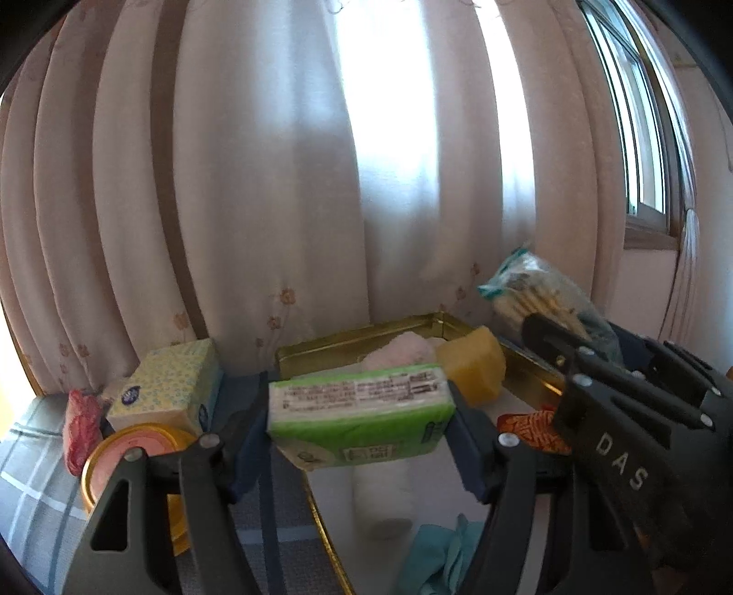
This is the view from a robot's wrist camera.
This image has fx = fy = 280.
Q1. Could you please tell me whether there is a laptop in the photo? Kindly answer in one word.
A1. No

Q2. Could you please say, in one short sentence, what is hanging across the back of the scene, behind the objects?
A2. It is a pale pinkish curtain with small flower designs near the bottom.

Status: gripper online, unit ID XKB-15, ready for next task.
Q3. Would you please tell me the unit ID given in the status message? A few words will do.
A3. The unit ID is XKB-15.

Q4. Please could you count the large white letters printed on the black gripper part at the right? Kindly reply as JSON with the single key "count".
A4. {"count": 3}

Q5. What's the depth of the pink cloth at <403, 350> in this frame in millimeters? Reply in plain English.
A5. The camera depth at the pink cloth at <403, 350> is 216 millimeters.

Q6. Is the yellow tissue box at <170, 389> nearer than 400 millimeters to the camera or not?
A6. Yes.

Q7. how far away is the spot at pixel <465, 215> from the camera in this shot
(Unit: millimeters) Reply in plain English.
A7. In camera coordinates, the spot at pixel <465, 215> has a depth of 302 millimeters.

